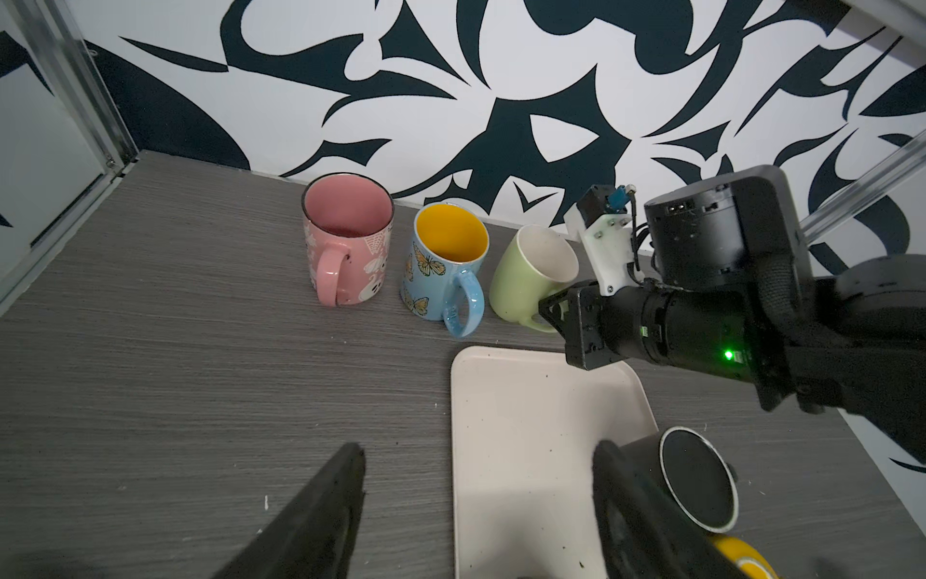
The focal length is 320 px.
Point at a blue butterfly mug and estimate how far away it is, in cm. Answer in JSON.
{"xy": [442, 292], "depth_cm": 35.8}
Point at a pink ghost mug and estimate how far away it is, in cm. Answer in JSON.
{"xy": [348, 208], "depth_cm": 36.3}
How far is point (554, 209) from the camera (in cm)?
60.2
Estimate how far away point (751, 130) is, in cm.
52.2
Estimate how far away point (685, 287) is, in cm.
20.1
